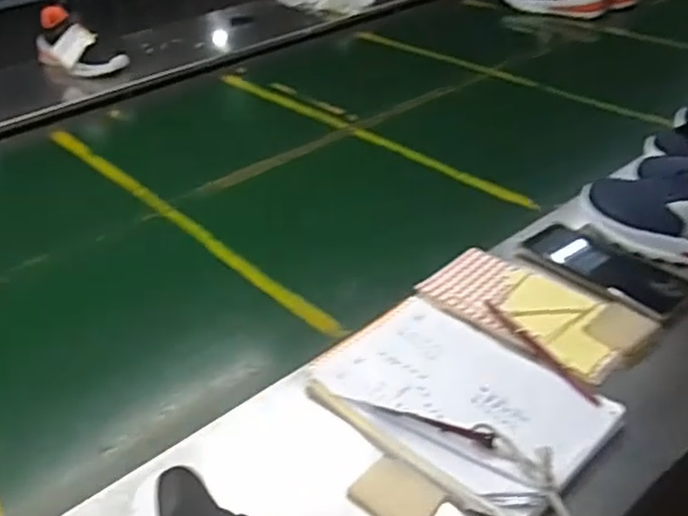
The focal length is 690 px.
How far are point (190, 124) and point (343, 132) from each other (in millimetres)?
507

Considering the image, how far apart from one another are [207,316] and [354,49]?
808 millimetres

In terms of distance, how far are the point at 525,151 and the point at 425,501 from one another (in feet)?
3.436

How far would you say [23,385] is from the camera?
0.790 metres

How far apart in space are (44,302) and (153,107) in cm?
74.7

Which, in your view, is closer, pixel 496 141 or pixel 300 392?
pixel 300 392

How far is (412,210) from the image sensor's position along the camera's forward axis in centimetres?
93.1

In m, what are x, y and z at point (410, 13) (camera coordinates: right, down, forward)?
(0.153, -0.577, 1.667)

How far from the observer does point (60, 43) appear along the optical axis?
1.255 metres

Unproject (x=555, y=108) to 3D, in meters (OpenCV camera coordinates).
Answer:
(0.399, -0.285, 1.372)

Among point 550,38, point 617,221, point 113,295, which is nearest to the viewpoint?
point 617,221

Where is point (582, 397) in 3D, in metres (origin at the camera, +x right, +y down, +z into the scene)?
(0.188, 0.111, 0.567)

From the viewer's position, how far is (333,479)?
525 millimetres

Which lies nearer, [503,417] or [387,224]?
[503,417]

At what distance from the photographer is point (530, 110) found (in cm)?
140.4

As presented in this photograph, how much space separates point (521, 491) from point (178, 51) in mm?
1219

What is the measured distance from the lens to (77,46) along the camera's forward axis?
125.1 centimetres

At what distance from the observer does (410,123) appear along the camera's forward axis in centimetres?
154.3

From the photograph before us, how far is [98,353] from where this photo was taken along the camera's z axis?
2.793ft

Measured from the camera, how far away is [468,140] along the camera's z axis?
1493 mm

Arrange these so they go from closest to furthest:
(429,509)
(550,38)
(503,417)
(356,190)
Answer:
1. (429,509)
2. (503,417)
3. (356,190)
4. (550,38)

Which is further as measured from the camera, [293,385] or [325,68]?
[325,68]

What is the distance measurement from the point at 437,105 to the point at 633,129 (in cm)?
40.2
